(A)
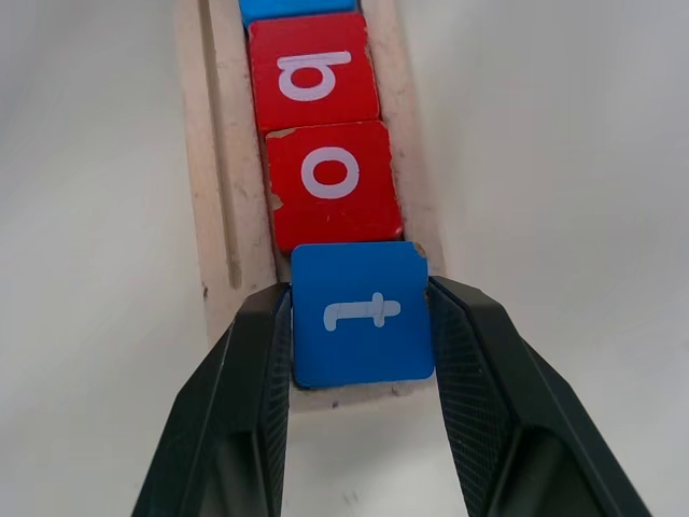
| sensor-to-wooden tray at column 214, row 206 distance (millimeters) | 106 |
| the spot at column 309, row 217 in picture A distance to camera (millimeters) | 104 |
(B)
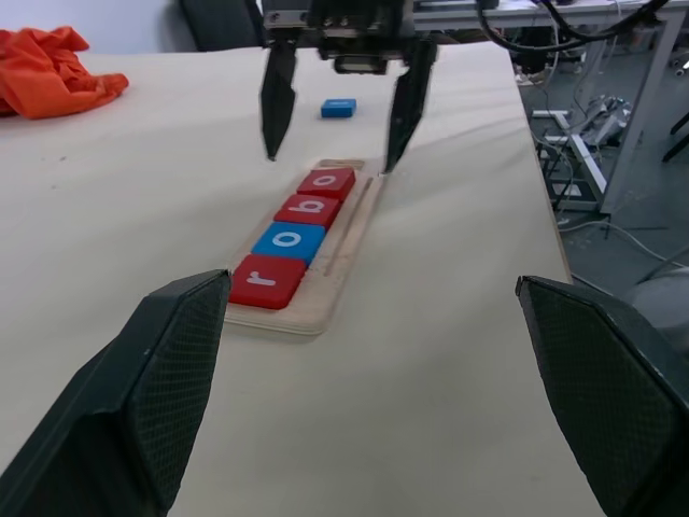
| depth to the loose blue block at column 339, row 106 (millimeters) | 364 |
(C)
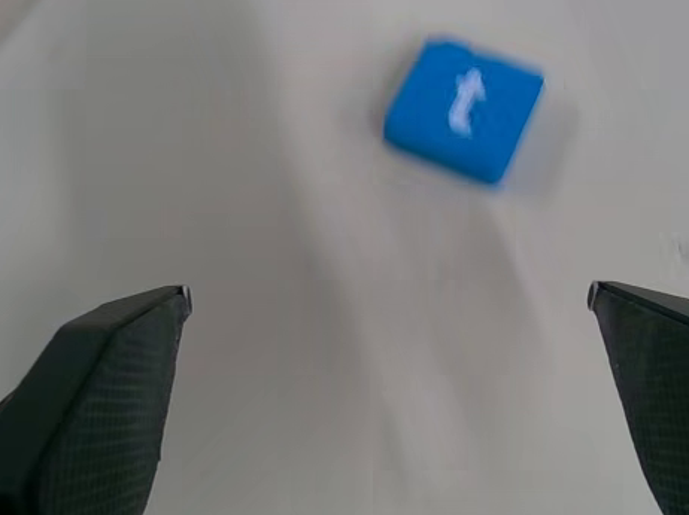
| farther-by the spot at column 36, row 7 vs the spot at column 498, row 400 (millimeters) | 51 |
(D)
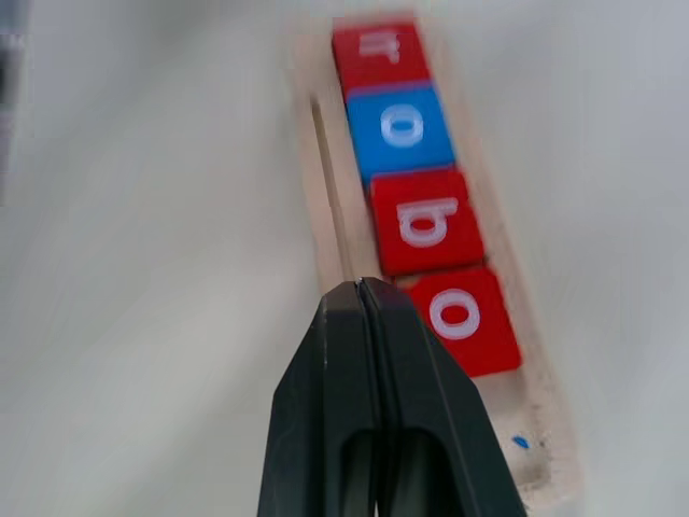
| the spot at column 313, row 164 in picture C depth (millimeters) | 171 |
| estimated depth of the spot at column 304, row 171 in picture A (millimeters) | 106 |
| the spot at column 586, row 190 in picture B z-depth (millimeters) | 1453 |
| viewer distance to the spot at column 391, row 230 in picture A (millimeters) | 105 |
